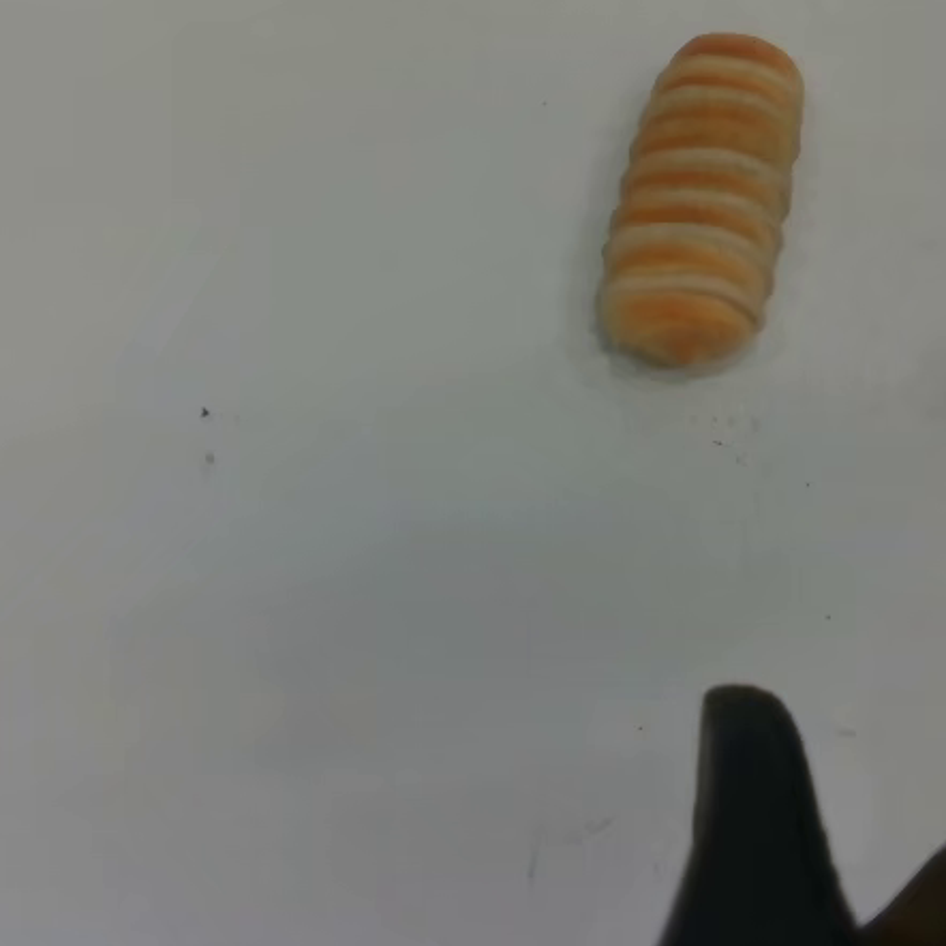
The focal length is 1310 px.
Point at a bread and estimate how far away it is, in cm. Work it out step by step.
Position in the image: (692, 251)
Endpoints: (624, 183), (783, 217)
Span in pixels = sqrt((783 - 624)^2 + (217 - 183)^2) = 163 px
Physical span: about 6.1 cm
Distance from the camera = focal length * physical span / span in pixels = 1310 * 6.1 / 163 = 49.0 cm
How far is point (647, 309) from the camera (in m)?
0.469
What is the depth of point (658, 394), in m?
0.490
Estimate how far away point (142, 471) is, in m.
0.486
